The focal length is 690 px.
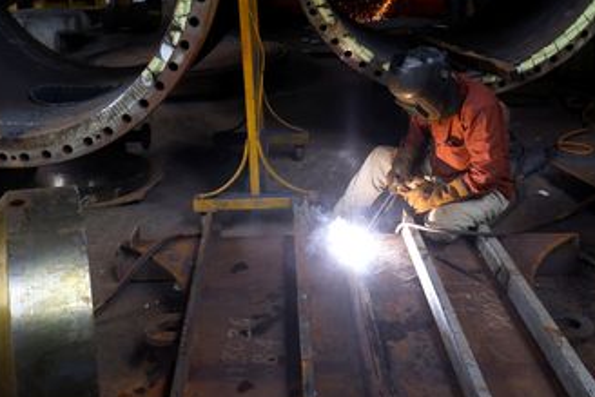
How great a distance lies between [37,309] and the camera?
1.99 meters

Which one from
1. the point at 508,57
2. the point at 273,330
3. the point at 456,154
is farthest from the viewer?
the point at 508,57

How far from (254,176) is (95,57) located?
172 inches

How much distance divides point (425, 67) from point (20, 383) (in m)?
2.15

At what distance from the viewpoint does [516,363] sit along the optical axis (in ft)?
8.40

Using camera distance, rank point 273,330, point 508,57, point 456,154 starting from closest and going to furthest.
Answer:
1. point 273,330
2. point 456,154
3. point 508,57

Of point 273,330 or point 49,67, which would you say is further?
point 49,67

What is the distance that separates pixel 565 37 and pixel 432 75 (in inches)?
52.7

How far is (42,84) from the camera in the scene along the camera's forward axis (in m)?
4.44

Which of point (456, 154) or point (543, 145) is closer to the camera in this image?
point (456, 154)

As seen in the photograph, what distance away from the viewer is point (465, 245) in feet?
11.1

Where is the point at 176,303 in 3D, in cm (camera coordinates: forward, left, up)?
(319, 55, -46)

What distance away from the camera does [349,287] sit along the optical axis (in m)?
2.95

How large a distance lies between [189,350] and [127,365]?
1.19 feet

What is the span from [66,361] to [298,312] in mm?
954

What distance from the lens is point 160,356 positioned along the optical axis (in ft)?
9.13

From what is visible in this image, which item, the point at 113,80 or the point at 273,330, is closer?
the point at 273,330

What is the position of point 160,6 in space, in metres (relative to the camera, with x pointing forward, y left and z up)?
(8.37, 1.72, 2.41)

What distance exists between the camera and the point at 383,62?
13.2 ft

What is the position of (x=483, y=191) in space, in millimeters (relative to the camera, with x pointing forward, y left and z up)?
(3515, -915, 50)

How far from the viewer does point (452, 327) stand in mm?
2586

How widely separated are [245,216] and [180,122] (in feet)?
7.62

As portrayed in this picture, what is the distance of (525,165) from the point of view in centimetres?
460
